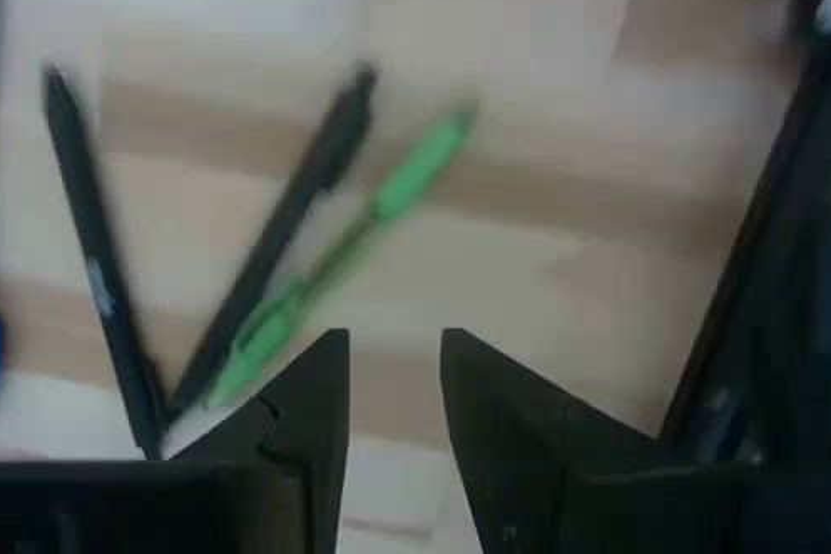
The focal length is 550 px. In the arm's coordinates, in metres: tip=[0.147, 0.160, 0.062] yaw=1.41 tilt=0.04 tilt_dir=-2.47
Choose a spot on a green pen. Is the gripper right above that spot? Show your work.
Green pen: at (343, 253)
Spot straight below the gripper: (381, 234)
Offset right in the image ≈ -0.013 m
Offset up in the image ≈ -0.007 m
Image right, in the arm's axes = (cos(yaw), sin(yaw)) = (cos(1.41), sin(1.41)) = (0.160, 0.987)
Image up, in the arm's axes = (-sin(yaw), cos(yaw)) = (-0.987, 0.160)
Move = offset right × image right + offset up × image up = -0.013 × (0.160, 0.987) + (-0.007) × (-0.987, 0.160) = (0.005, -0.014) m
Target = tip + move = (0.147, 0.160) + (0.005, -0.014) = (0.152, 0.146) m
Length of the move = √(0.005² + (-0.014)²) = 0.015 m
Lined up (within 0.02 m)? 0.015 < 0.02, so yes
